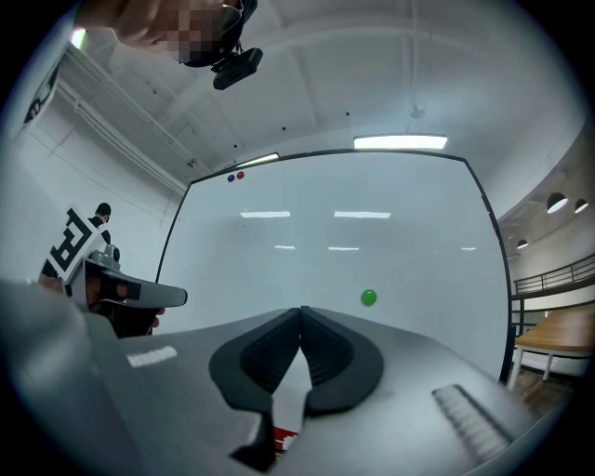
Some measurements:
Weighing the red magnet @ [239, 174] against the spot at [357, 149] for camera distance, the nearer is the spot at [357, 149].
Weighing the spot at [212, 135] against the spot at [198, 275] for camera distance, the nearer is the spot at [198, 275].
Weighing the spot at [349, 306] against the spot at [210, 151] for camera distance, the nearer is the spot at [349, 306].
